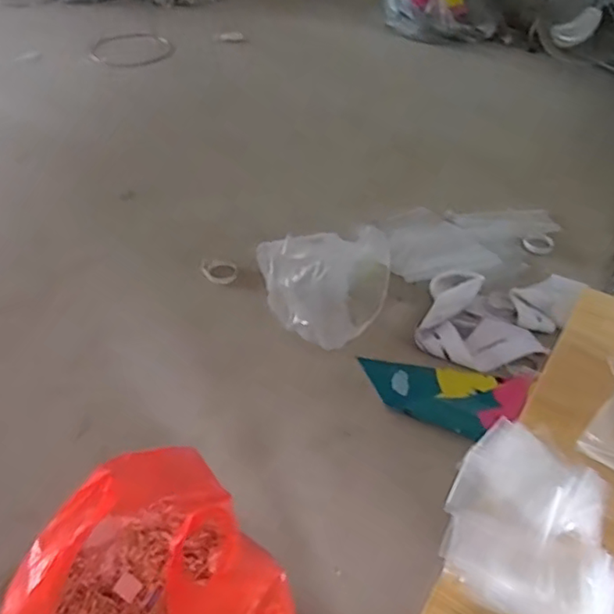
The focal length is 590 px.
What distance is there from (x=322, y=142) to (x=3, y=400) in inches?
78.03

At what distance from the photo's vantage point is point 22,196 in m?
1.979

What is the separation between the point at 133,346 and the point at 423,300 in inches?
30.50

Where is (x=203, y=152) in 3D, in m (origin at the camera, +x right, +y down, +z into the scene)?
(-0.471, -0.702, 2.695)

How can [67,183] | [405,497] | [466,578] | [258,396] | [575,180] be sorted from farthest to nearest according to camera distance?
[575,180]
[67,183]
[258,396]
[405,497]
[466,578]

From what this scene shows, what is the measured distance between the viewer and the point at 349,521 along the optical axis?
125.2cm

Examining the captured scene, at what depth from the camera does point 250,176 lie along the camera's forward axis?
273.2 cm

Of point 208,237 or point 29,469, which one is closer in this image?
point 29,469

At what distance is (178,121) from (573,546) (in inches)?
99.39

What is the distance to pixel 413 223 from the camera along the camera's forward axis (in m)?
1.808

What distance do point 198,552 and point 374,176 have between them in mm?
2221

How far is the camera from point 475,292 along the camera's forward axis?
5.196 ft

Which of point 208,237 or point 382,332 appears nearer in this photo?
point 382,332

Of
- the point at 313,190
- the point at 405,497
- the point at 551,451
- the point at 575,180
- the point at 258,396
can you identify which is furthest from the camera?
the point at 313,190

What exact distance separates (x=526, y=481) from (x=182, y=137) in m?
2.414

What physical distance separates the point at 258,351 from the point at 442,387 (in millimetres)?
455

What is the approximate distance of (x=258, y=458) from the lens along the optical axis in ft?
4.304

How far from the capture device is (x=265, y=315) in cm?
156.6

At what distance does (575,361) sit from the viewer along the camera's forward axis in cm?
77.0

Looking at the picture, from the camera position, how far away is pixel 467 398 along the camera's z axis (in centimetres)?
138.2

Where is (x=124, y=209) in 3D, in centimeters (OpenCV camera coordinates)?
(-58.5, -31.2, 190.1)

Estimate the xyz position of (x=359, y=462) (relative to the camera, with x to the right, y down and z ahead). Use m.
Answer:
(0.116, 0.340, 1.299)
